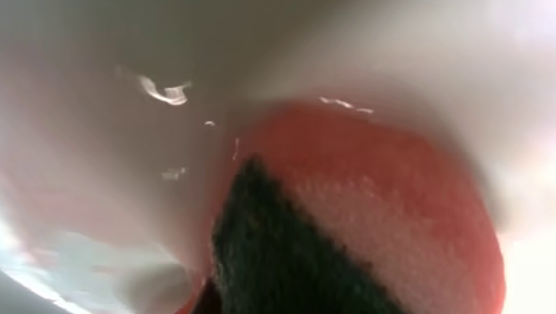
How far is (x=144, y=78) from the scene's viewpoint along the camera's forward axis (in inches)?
3.12

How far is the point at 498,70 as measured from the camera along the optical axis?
0.261 feet

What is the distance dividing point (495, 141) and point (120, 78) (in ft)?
0.233

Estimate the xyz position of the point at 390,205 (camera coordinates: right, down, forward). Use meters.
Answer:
(0.021, 0.009, 0.085)

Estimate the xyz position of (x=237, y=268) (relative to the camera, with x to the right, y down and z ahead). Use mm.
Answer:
(-7, 20, 81)

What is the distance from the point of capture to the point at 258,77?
0.080m

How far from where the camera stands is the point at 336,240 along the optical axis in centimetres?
8.2

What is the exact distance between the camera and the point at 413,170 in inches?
3.43

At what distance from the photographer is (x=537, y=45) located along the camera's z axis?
3.00 inches

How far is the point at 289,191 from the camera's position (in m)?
0.082

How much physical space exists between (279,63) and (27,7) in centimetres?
4.3

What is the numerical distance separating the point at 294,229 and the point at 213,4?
0.132 feet

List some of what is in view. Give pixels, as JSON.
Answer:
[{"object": "pale blue plate", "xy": [9, 94]}]

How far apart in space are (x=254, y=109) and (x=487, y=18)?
0.136 ft

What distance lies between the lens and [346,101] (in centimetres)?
8.5
